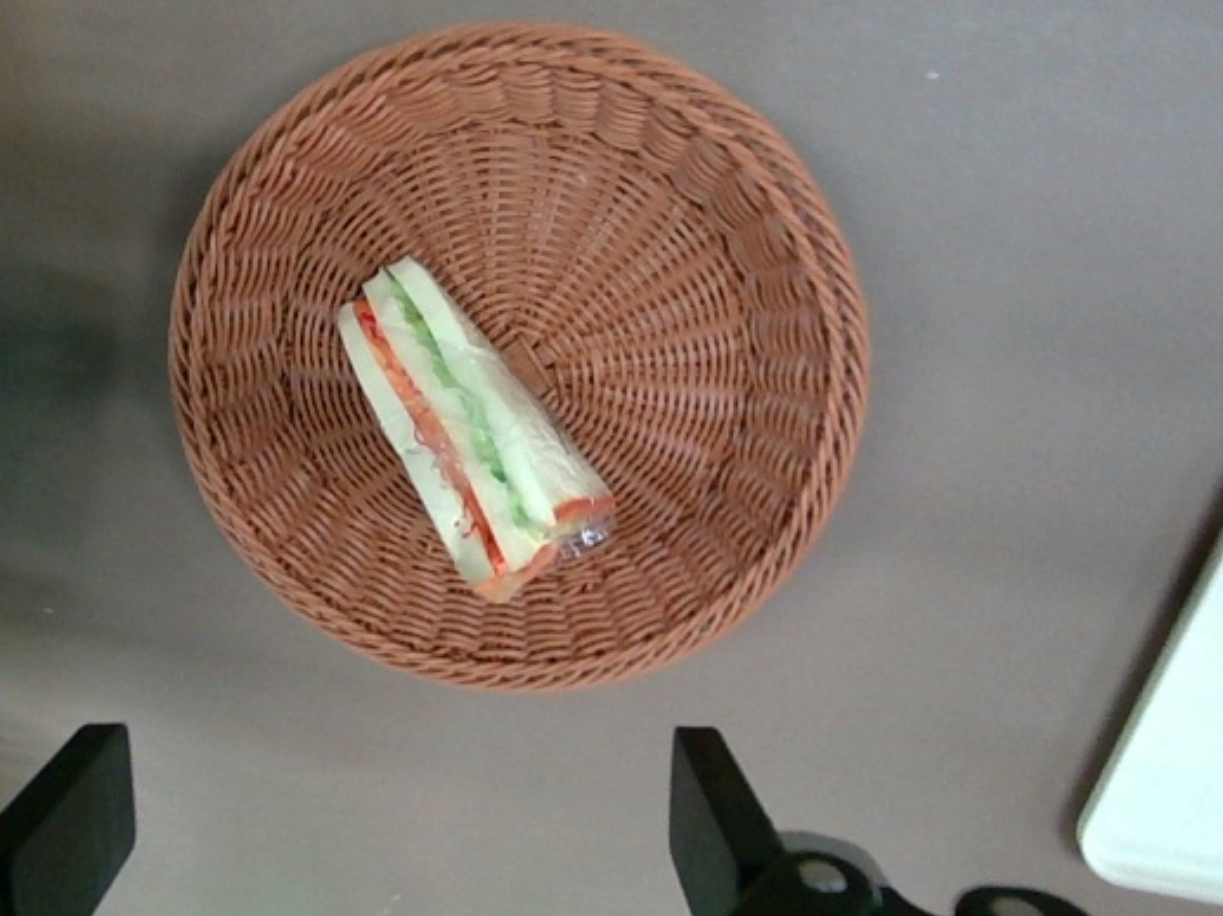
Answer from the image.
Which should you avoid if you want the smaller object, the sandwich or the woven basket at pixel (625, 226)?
the woven basket
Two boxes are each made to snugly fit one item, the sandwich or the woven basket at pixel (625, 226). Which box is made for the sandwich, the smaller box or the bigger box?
the smaller box
